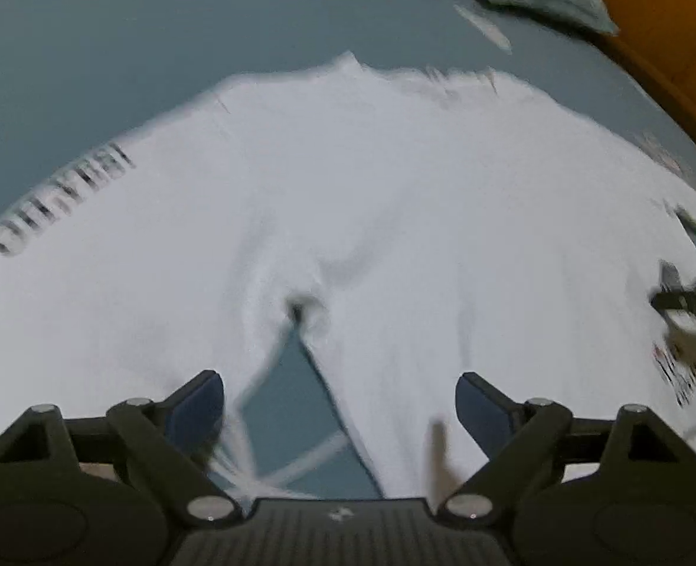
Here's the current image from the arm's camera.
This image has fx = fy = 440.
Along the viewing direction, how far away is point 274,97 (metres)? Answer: 0.281
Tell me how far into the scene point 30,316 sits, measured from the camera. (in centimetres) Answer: 14.8
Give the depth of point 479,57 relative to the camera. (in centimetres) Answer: 48.5
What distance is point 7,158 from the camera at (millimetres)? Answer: 191
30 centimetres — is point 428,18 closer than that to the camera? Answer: No
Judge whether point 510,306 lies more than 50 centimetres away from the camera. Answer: No
